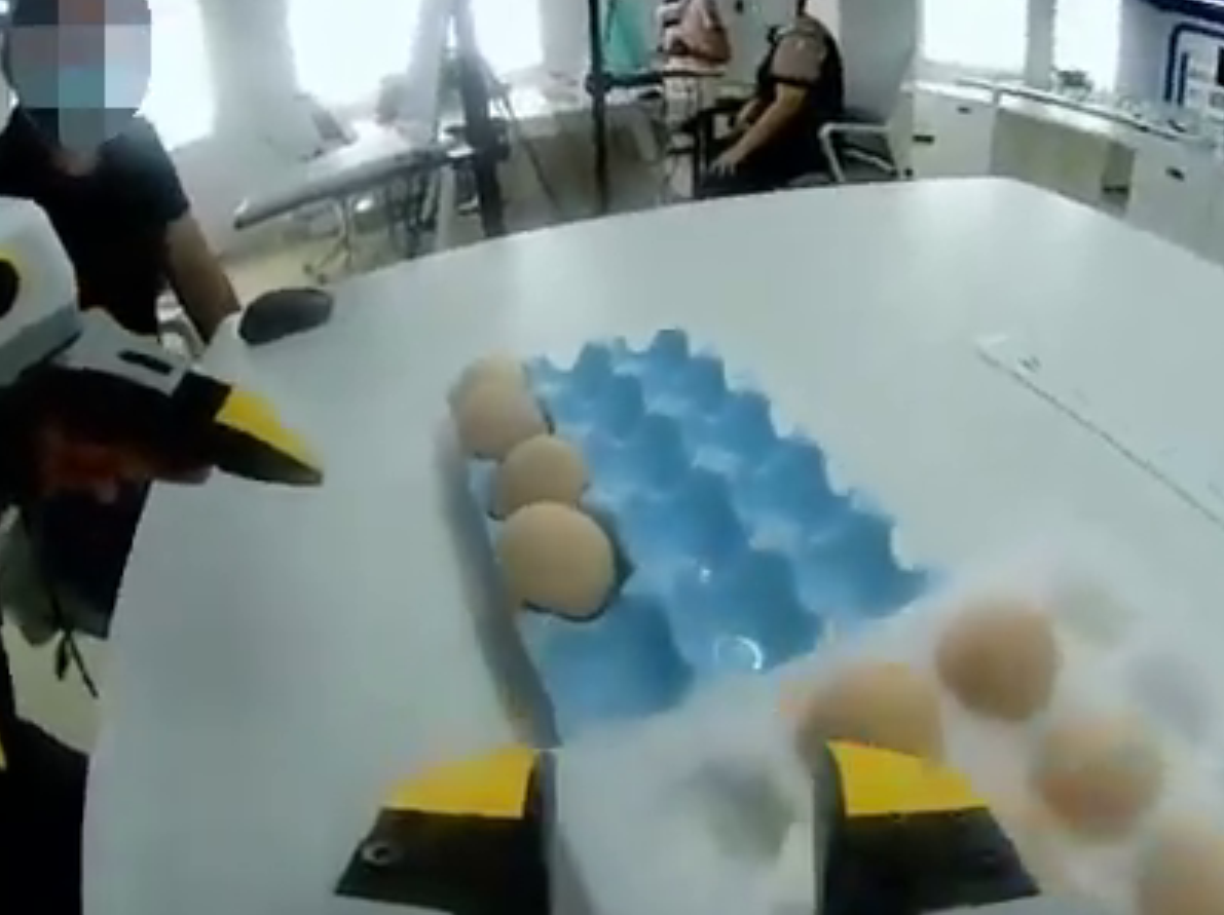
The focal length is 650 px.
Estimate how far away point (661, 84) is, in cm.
177.8
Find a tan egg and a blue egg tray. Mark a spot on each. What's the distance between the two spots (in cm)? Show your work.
Tan egg: pixel (556, 553), depth ≈ 21.7 cm
Blue egg tray: pixel (753, 559), depth ≈ 23.6 cm
Gap in the image plane ≈ 6.9 cm
Depth gap = 23.6 − 21.7 = 1.9 cm
Distance = √(gap in the image plane² + depth gap²) = √(6.9² + 1.9²) = 7.2 cm
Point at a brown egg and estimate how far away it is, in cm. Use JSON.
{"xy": [1000, 645], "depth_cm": 17.9}
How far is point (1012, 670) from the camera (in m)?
0.17
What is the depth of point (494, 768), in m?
0.09
